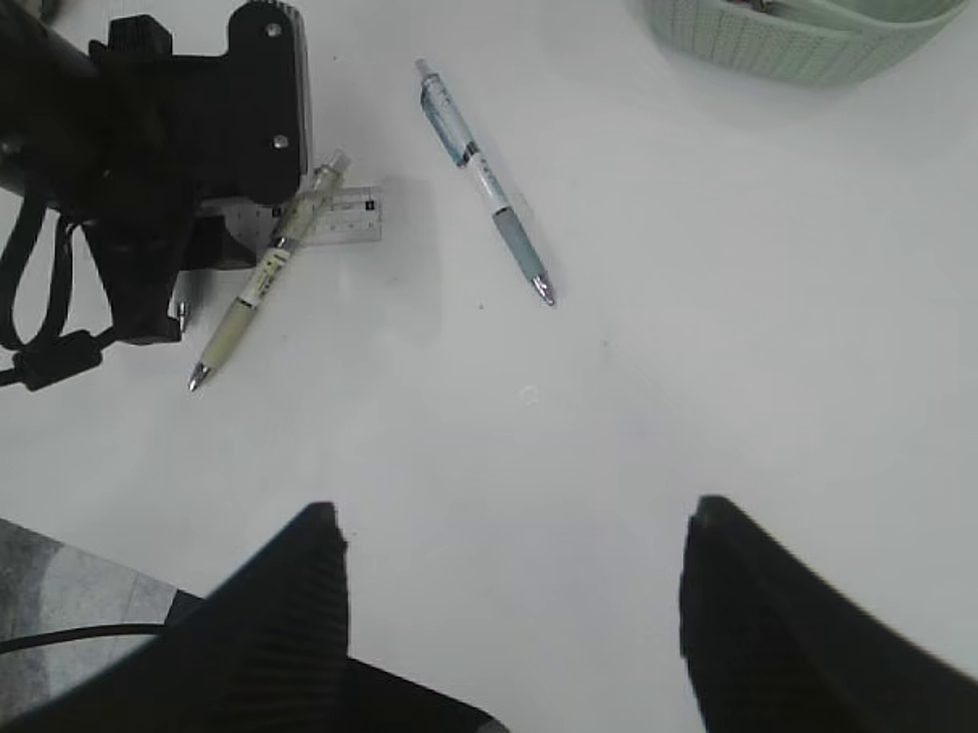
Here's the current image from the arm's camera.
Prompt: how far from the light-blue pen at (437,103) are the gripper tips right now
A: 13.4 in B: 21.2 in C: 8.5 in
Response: A

